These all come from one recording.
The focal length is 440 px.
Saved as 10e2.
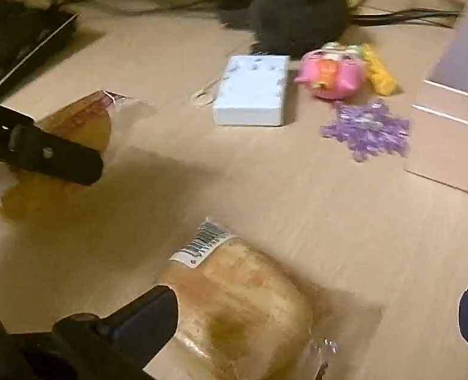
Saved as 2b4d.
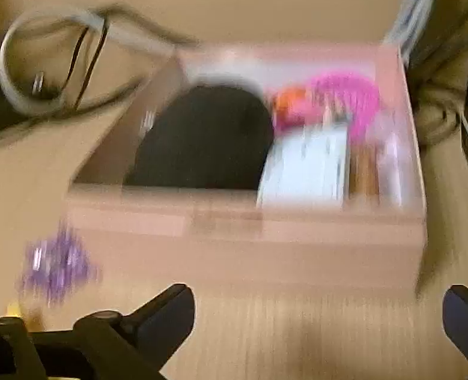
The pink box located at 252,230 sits 22.8 cm from the camera.
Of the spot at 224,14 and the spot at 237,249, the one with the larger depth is the spot at 224,14.
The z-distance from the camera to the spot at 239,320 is 24.7 cm.
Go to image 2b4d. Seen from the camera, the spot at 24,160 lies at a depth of 40.5 cm.
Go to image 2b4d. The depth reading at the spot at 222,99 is 25.3 cm.
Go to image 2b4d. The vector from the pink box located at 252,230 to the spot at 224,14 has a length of 26.0 cm.
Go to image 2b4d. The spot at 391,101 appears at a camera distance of 32.9 cm.
